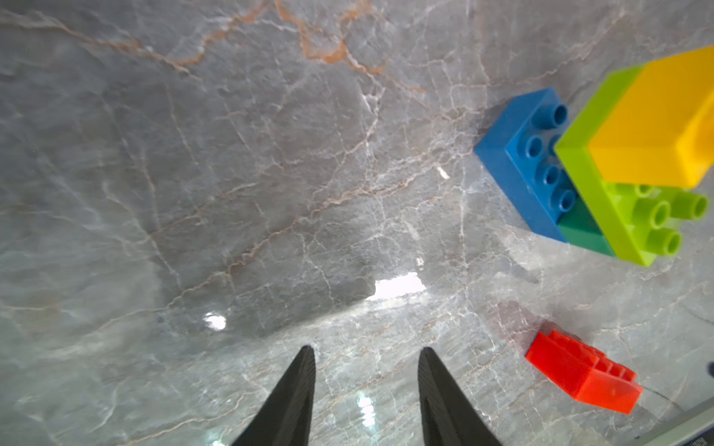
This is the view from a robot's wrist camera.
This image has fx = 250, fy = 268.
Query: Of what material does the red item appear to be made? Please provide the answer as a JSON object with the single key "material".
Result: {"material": "plastic"}
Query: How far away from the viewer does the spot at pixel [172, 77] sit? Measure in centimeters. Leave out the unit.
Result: 7.8
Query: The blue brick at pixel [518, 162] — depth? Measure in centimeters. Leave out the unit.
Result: 10.5
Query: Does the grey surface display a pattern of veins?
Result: Yes, the grey surface displays a pattern of veins.
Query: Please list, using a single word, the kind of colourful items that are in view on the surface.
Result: Bricks
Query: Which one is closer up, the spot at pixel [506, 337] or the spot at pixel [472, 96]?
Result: spot at pixel [472, 96]
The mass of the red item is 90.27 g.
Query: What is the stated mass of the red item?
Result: The stated mass of the red item is 90.27 g.
